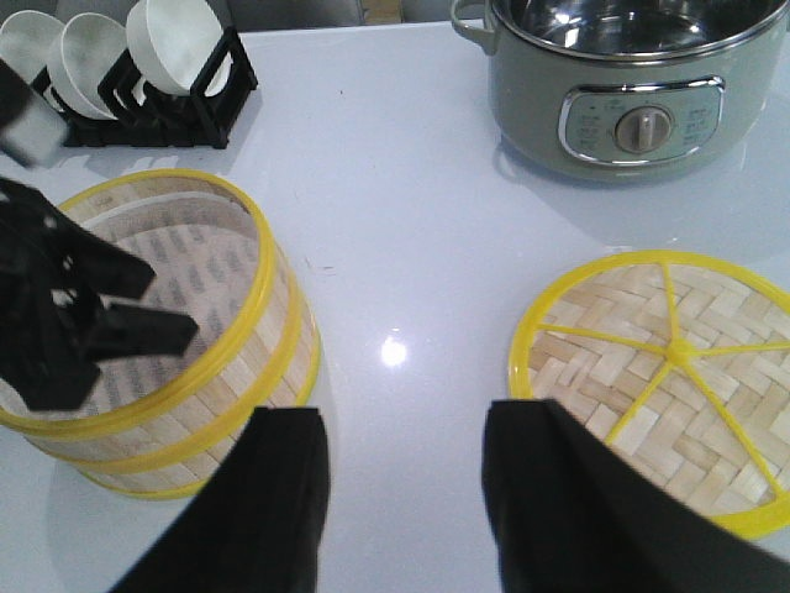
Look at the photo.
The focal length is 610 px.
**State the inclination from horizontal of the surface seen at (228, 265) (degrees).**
10

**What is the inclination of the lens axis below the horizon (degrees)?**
54

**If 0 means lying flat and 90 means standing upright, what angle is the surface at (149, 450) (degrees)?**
89

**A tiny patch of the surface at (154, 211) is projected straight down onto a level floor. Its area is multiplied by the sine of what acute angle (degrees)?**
52

